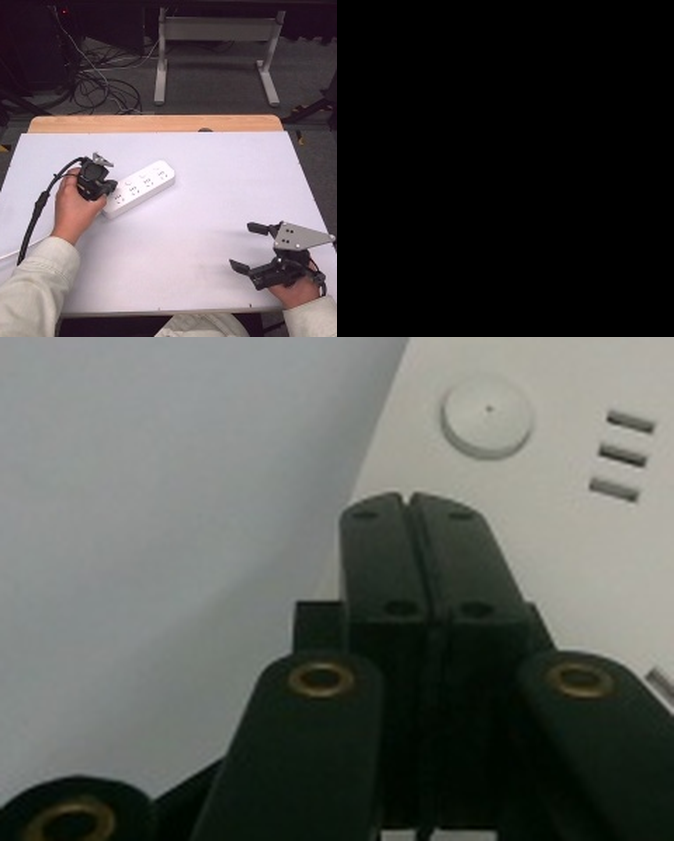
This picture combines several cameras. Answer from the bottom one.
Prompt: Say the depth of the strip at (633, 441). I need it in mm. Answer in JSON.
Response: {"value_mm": 123}

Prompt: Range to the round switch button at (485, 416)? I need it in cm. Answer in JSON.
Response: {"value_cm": 12}

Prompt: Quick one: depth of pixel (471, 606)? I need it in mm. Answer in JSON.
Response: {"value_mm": 83}

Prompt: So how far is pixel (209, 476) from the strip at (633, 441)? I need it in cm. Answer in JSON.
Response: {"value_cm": 8}

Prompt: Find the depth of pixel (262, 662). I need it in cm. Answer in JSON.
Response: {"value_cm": 14}

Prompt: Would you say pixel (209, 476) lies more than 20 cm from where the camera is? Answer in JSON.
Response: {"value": false}

